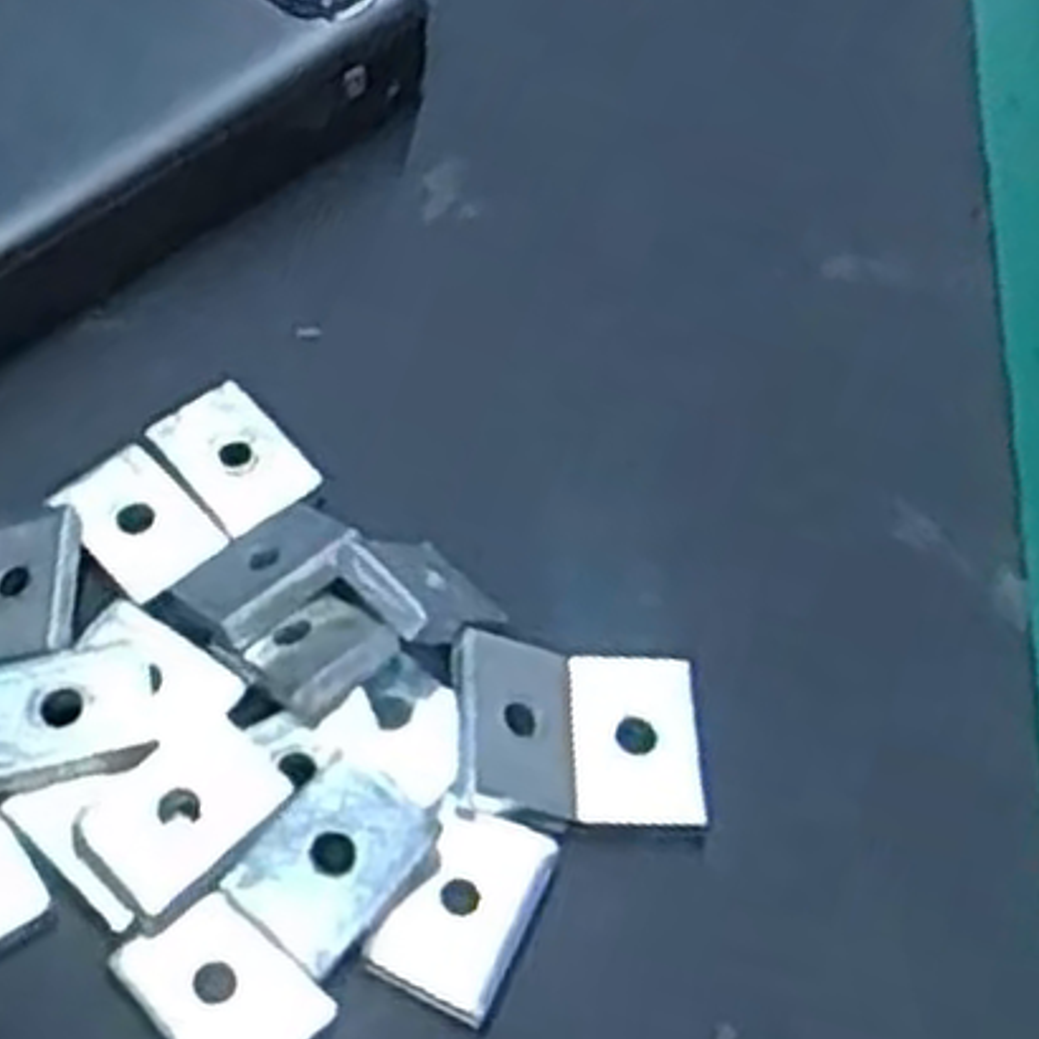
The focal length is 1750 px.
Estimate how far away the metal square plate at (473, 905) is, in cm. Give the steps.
Edge pixels: (510, 820), (416, 999)
True size ≈ 2.9 cm
Size in the image = sqrt((510 - 416)^2 + (999 - 820)^2) = 202 px
Depth = focal length * true size / size in the image = 1750 * 2.9 / 202 = 25.1 cm
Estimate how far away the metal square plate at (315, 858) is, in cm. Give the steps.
Edge pixels: (399, 789), (268, 936)
True size ≈ 2.9 cm
Size in the image = sqrt((399 - 268)^2 + (936 - 789)^2) = 197 px
Depth = focal length * true size / size in the image = 1750 * 2.9 / 197 = 25.8 cm
